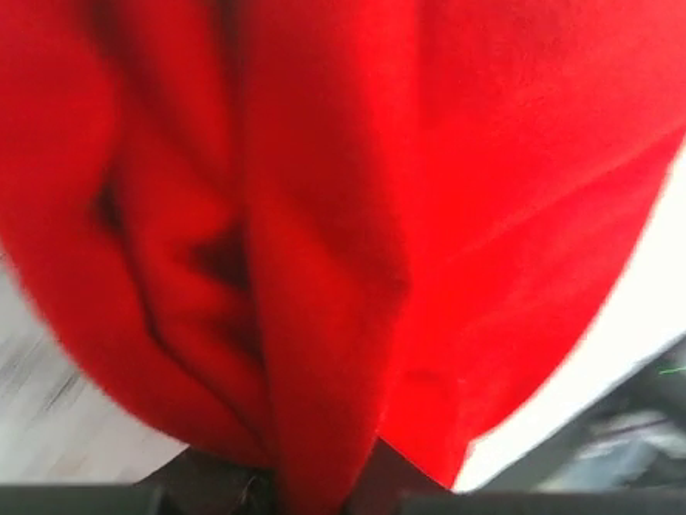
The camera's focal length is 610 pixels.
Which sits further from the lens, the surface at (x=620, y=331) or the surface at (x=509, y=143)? The surface at (x=620, y=331)
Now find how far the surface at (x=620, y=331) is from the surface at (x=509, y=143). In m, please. 0.318 meters
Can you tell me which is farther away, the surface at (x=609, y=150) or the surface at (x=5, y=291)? The surface at (x=609, y=150)
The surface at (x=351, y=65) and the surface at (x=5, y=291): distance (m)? 0.074 meters
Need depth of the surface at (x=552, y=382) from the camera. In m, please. 0.379 meters
